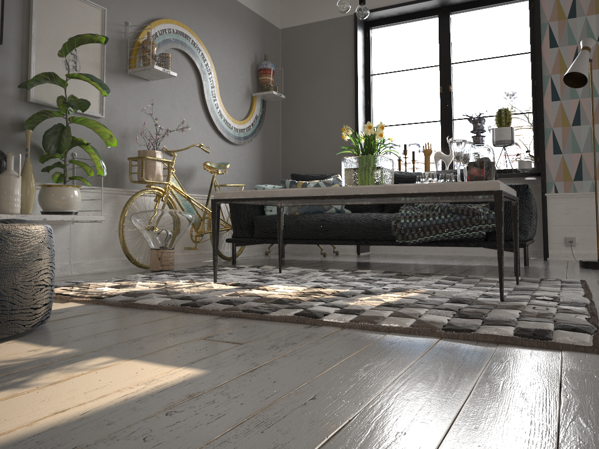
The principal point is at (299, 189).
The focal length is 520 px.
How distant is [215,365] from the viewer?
4.03 ft

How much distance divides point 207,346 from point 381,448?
75 cm

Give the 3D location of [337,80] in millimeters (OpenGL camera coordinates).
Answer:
(423, 1195, -5716)

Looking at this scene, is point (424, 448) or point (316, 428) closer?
point (424, 448)

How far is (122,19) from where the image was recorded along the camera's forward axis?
12.9 feet

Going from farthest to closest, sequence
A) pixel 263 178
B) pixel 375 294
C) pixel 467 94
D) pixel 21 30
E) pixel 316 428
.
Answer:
pixel 467 94 > pixel 263 178 > pixel 21 30 > pixel 375 294 > pixel 316 428

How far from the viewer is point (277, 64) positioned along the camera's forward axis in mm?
6018

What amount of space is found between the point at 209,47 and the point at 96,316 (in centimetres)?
349

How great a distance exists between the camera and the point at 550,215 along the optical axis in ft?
15.3

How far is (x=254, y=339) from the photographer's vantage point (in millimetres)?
1495

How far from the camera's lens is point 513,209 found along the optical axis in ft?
8.88

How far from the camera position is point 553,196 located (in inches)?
183

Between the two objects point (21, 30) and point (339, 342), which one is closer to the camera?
point (339, 342)

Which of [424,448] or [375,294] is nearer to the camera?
[424,448]

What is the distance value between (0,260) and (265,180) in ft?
14.0

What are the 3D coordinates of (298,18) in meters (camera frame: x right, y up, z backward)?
(-0.02, 1.98, -6.00)

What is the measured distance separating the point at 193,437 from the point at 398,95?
125ft

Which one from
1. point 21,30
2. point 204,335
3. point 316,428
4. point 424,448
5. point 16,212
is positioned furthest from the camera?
point 21,30

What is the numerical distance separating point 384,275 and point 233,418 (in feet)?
7.84

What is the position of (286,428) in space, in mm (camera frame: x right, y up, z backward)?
(-21, -392, -845)

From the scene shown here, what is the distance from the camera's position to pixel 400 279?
9.80 feet

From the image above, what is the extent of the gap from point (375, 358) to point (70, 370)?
72 cm

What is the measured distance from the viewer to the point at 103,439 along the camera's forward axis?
808mm
